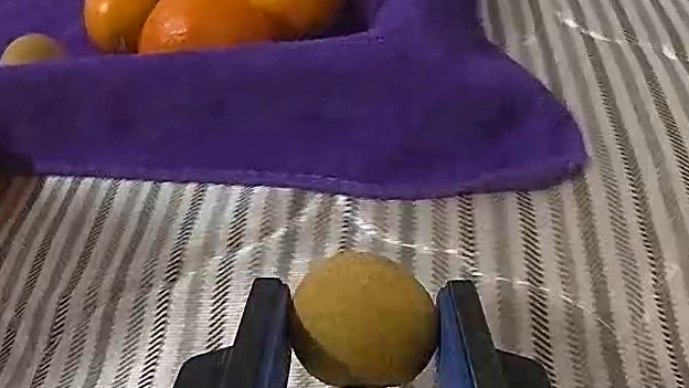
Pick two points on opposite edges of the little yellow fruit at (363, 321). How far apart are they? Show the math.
Actual span ≈ 2.3 cm
Edges: (339, 385), (388, 260)
Apparent span = sqrt((388 - 339)^2 + (385 - 260)^2) = 134 px
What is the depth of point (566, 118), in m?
0.19
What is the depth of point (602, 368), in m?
0.14
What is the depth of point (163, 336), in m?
0.16
